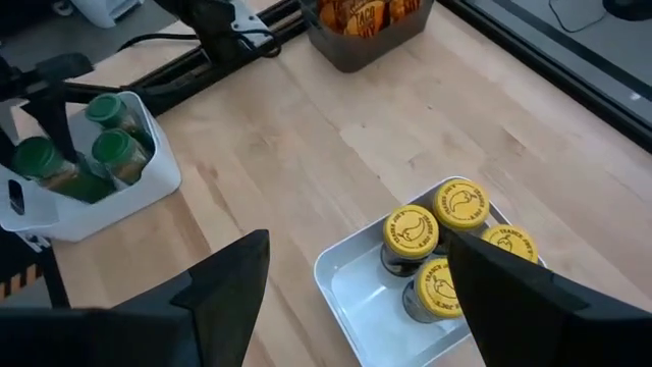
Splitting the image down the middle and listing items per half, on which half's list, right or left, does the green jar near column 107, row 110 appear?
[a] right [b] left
[b]
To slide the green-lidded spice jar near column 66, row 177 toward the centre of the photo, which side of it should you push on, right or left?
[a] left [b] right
[a]
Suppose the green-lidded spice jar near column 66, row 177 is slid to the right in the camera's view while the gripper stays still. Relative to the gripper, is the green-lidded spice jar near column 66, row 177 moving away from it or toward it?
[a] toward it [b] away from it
[a]
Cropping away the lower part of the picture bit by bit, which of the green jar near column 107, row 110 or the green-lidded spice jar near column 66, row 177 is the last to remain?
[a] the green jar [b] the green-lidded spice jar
[a]
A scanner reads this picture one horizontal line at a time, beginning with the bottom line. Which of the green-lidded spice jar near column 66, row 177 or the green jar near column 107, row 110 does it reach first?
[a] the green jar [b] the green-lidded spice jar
[b]
